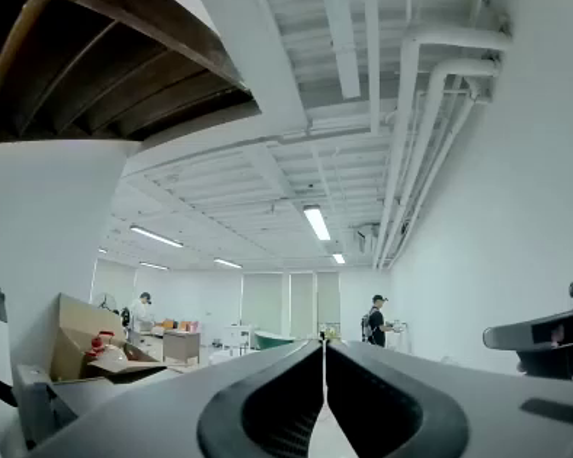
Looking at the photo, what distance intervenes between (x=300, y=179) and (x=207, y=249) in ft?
10.372

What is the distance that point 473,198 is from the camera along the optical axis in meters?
1.229

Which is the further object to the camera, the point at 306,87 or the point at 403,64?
the point at 306,87

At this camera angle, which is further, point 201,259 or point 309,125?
point 201,259

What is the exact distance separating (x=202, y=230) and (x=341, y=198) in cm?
266.9

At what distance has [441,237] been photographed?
1.897 meters

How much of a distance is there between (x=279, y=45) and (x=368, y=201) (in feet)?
7.732

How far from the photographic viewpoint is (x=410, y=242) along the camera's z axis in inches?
126.43

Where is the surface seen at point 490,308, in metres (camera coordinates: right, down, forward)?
(1.273, 0.507, 0.980)

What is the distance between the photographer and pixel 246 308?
17.482 feet

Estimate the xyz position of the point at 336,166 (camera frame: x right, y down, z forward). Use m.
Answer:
(0.514, -0.662, 2.218)

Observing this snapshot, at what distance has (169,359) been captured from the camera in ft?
14.798

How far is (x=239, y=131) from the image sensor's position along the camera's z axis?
151.9 centimetres

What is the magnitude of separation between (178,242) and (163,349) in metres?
2.715

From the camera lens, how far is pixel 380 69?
45.37 inches

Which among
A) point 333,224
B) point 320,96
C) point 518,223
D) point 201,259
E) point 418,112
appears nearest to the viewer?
point 518,223

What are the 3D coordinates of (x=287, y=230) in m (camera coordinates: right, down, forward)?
(0.010, 0.025, 4.011)

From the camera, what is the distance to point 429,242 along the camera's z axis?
7.411 feet

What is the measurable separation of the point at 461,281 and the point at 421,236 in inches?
50.89

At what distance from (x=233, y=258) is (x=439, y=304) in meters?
4.268

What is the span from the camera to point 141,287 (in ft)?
16.618

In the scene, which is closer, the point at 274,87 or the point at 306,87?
the point at 274,87

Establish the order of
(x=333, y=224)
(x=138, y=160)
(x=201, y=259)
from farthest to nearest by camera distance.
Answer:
1. (x=201, y=259)
2. (x=333, y=224)
3. (x=138, y=160)
